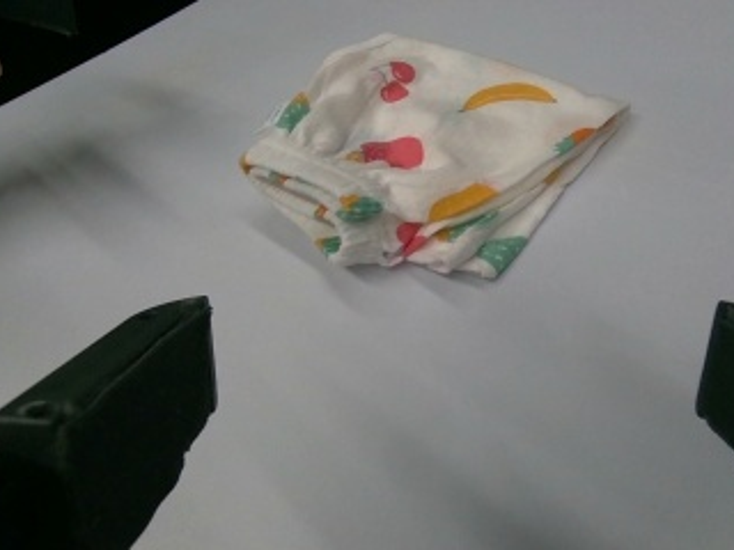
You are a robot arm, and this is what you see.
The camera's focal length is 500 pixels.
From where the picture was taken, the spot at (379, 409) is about 7 inches away.
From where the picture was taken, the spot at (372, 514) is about 6 inches away.
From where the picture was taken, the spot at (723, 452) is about 5 inches away.
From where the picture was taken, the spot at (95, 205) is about 12 inches away.
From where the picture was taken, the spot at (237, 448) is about 7 inches away.
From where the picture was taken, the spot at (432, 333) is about 7 inches away.
